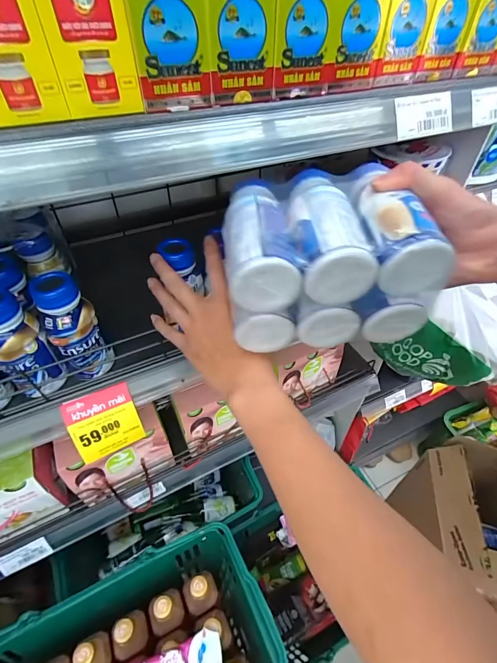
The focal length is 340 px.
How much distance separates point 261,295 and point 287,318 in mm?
39

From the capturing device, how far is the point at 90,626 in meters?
0.585

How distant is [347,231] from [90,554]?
1212 millimetres

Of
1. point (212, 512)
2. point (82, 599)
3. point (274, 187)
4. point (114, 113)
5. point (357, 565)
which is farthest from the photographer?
point (212, 512)

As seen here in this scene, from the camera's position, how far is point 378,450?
117.8 centimetres

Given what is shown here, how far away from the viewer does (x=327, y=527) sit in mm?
222

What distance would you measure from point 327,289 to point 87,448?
360mm

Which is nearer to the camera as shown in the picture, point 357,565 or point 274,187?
point 357,565

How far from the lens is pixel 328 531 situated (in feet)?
0.722

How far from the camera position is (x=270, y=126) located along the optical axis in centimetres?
29.6

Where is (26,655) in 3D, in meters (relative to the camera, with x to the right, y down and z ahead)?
(-0.354, 0.516, 0.536)

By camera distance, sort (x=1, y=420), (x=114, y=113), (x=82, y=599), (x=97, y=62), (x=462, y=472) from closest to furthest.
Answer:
1. (x=97, y=62)
2. (x=114, y=113)
3. (x=1, y=420)
4. (x=82, y=599)
5. (x=462, y=472)

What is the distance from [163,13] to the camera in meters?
0.227

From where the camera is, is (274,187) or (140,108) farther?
(274,187)

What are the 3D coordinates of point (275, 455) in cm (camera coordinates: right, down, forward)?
(2.2, 9.9, 27.0)

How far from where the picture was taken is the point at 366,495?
0.236 meters

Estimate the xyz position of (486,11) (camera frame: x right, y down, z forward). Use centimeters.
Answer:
(23.0, -30.9, 32.5)

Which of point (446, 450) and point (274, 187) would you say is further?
point (446, 450)

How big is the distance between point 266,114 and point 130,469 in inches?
22.61

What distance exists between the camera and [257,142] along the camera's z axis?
0.293 metres

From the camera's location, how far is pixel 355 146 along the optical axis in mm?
327

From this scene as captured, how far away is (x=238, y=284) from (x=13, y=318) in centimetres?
25.4

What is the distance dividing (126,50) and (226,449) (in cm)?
65.3
